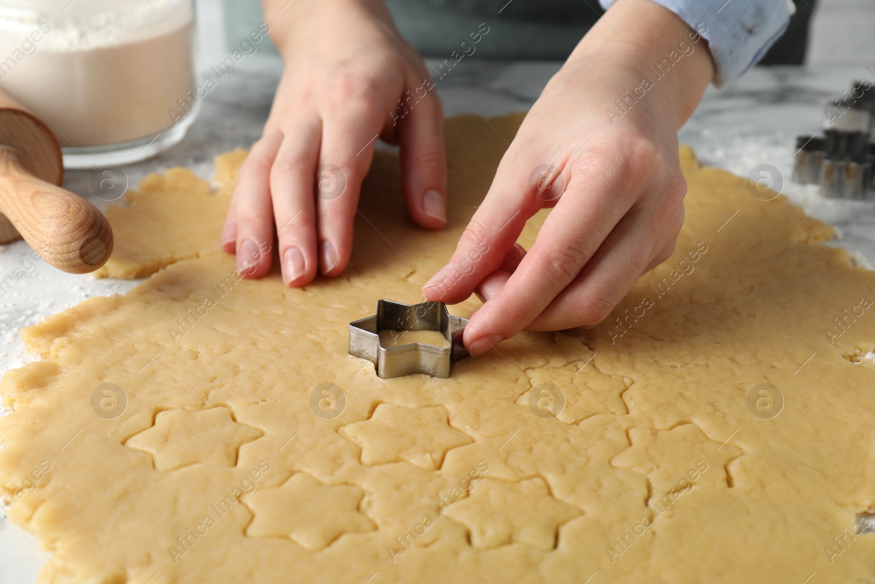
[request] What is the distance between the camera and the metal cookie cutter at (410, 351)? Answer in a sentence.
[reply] The camera is separated from the metal cookie cutter at (410, 351) by 36.7 cm.
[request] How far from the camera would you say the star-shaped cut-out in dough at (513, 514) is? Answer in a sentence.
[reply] From the viewpoint of this photo, the star-shaped cut-out in dough at (513, 514) is 32.1 cm away.
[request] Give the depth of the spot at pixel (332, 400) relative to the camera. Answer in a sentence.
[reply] In this image, the depth of the spot at pixel (332, 400) is roughly 35.9 cm.
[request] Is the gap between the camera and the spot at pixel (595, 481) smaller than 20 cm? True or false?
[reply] false
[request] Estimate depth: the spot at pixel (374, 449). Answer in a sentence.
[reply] Looking through the camera, the spot at pixel (374, 449) is about 34.0 cm away.
